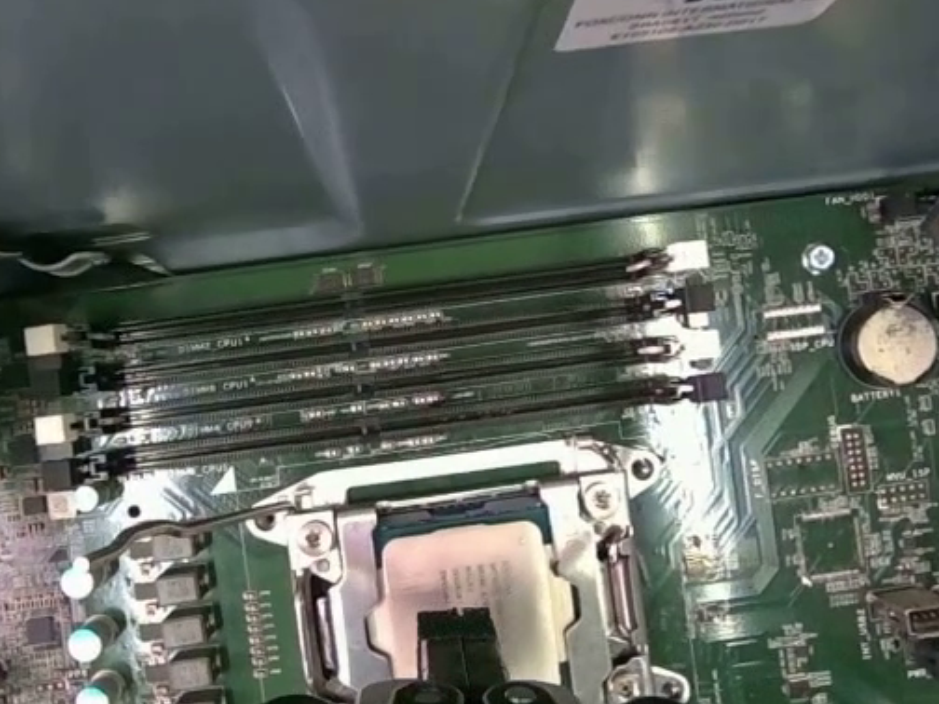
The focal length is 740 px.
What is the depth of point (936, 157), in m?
0.17
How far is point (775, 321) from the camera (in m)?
0.19
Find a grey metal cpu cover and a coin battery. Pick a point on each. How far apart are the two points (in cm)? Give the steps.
Grey metal cpu cover: pixel (328, 602), depth ≈ 17.7 cm
Coin battery: pixel (891, 341), depth ≈ 18.0 cm
Gap in the image plane ≈ 15.1 cm
Depth gap = 18.0 − 17.7 = 0.3 cm
Straight-line distance = √(gap in the image plane² + depth gap²) = √(15.1² + 0.3²) = 15.1 cm
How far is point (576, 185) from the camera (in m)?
0.16
